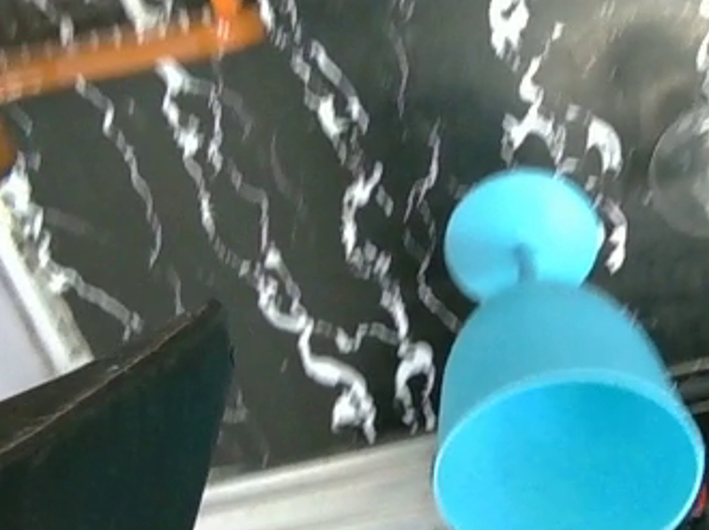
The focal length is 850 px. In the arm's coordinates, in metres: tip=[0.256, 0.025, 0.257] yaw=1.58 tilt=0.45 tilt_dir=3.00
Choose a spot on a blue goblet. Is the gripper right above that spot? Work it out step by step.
Blue goblet: pixel (561, 421)
Going straight down, the gripper lands at: (440, 35)
Gap right in the image ≈ 0.041 m
Gap up in the image ≈ -0.117 m
Image right, in the arm's axes = (cos(yaw), sin(yaw)) = (cos(1.58), sin(1.58)) = (-0.009, 1.000)
Image up, in the arm's axes = (-sin(yaw), cos(yaw)) = (-1.000, -0.009)
Move = gap right × image right + gap up × image up = 0.041 × (-0.009, 1.000) + (-0.117) × (-1.000, -0.009) = (0.117, 0.042) m
Target = tip + move = (0.256, 0.025) + (0.117, 0.042) = (0.373, 0.067) m
Length of the move = √(0.117² + 0.042²) = 0.124 m
Lined up (within 0.02 m)? 0.124 ≥ 0.02, so no
